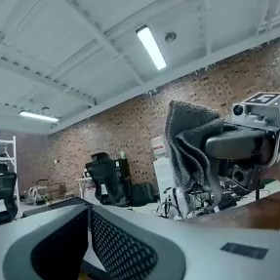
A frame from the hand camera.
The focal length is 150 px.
Question: Is the spot at (x=142, y=208) or is the spot at (x=40, y=153) the farther one from the camera? Answer in a sentence.
Answer: The spot at (x=40, y=153) is the more distant one.

Question: does the spot at (x=78, y=71) sit further than 20 feet away from the lens
(yes/no)
Answer: No

Question: whats closer to the camera the spot at (x=49, y=189) or the spot at (x=60, y=161)
Tell me briefly.
Answer: Looks like the spot at (x=49, y=189).

Question: Find the distance between the spot at (x=89, y=45) and the camera. Round it. Answer in a sentence.
Answer: It's about 8 feet away.

Question: how far away is the spot at (x=173, y=13) from the camera in this shot
Round it. Tell me briefly.
Answer: Approximately 7 feet.

